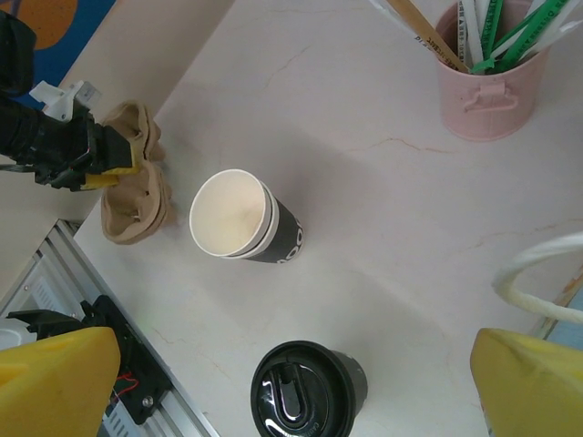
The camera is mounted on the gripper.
Query: Checking: how far is the point at (187, 130) from my camera right now? A rough figure will do. Answer in a sentence.
Result: It's about 59 centimeters away.
Query: What's the depth to the brown pulp cup carrier at (138, 195)? A rough figure will do. Answer in a sentence.
Result: That's 51 centimeters.
Query: Between the point at (266, 101) and the takeout coffee cup at (244, 218), what's closest to the camera? Tell me briefly.
Result: Going with the takeout coffee cup at (244, 218).
Query: From the camera, how far is the point at (387, 131)? A rough figure will do. Tell me briefly.
Result: Estimated at 44 centimeters.
Query: Work out how far the point at (557, 326) is from the camera's viewpoint. A rough figure will do. Answer in a sentence.
Result: It's 31 centimeters away.
Query: Checking: how far is the point at (321, 224) from my camera right now? A rough figure will do. Tell me briefly.
Result: 44 centimeters or so.
